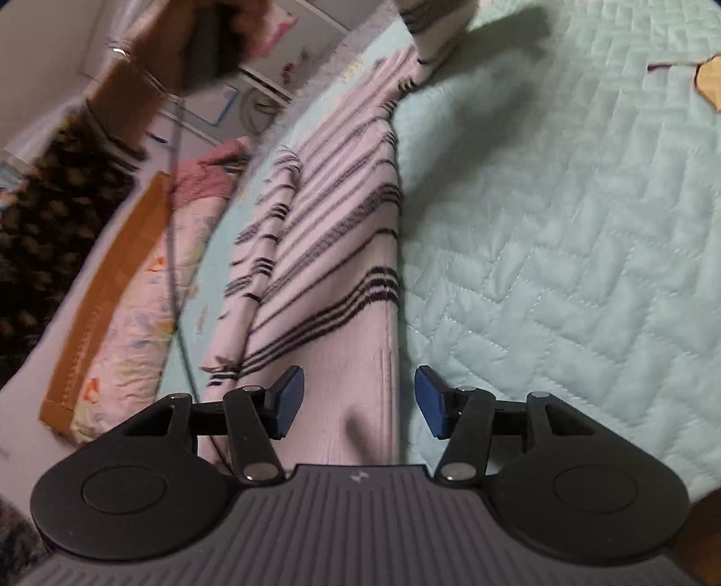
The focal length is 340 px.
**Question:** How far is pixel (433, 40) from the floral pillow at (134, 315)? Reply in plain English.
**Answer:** The real-world distance between pixel (433, 40) and the floral pillow at (134, 315) is approximately 124.2 cm.

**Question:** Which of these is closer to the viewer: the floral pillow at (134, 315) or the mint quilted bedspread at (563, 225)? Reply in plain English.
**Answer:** Of the floral pillow at (134, 315) and the mint quilted bedspread at (563, 225), the shallower in depth is the mint quilted bedspread.

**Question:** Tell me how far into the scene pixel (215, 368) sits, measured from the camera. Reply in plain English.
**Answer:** The distance from the camera to pixel (215, 368) is 35.4 cm.

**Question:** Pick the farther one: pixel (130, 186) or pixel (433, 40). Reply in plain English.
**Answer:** Between pixel (130, 186) and pixel (433, 40), the more distant from the lens is pixel (433, 40).

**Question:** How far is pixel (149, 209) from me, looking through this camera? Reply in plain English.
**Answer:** The estimated depth of pixel (149, 209) from the camera is 180.8 cm.

